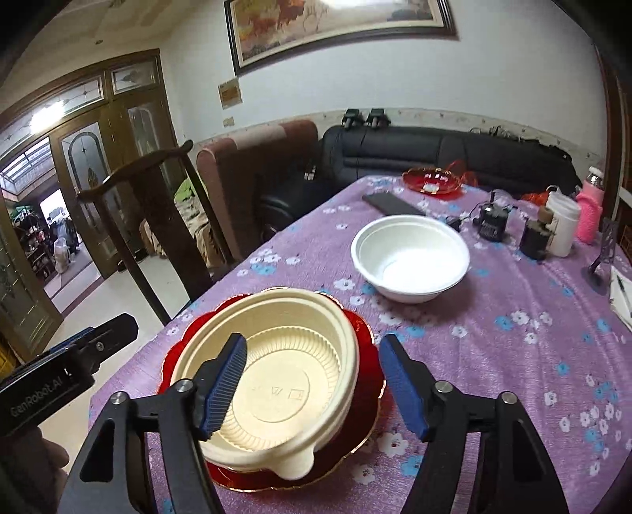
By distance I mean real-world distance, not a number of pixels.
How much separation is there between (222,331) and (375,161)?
58.20 inches

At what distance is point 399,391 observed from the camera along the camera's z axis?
0.08 m

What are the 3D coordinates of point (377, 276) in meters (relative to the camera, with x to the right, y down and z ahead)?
(0.087, 0.005, 0.318)

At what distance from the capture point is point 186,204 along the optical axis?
2.10m

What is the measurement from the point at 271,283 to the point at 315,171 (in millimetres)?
1435

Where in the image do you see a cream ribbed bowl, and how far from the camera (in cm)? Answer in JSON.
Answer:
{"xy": [273, 380], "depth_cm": 18.6}

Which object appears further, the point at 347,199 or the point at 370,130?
the point at 370,130

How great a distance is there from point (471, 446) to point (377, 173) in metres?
1.50

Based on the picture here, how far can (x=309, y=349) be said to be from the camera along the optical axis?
19.6 centimetres

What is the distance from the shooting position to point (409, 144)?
48.59 inches

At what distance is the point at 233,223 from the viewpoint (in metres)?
1.34

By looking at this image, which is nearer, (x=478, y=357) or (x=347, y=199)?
(x=478, y=357)

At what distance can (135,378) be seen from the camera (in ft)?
0.73

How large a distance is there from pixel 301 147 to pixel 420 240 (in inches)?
61.16

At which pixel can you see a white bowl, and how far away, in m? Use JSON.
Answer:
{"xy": [411, 259], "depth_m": 0.327}

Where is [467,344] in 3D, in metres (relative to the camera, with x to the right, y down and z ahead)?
(0.169, 0.079, 0.218)

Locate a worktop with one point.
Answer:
(514, 356)

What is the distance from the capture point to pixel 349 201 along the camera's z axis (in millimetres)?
541

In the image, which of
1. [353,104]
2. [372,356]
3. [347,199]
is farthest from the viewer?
[353,104]

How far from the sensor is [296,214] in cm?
130.7
